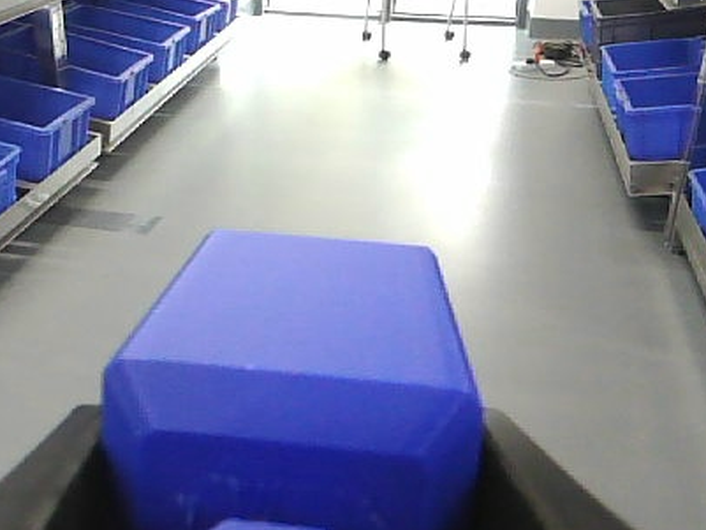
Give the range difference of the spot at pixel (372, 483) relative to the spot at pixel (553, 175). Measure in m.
Approximately -3.00 m.
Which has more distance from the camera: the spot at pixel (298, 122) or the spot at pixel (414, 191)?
The spot at pixel (298, 122) sits farther back.
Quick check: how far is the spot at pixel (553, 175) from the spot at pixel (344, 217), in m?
About 0.82 m apart.
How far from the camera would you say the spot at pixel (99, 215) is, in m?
About 2.70 m.
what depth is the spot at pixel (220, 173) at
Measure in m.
3.07 m, roughly.
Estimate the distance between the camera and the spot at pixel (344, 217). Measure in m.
I'd estimate 2.76 m.
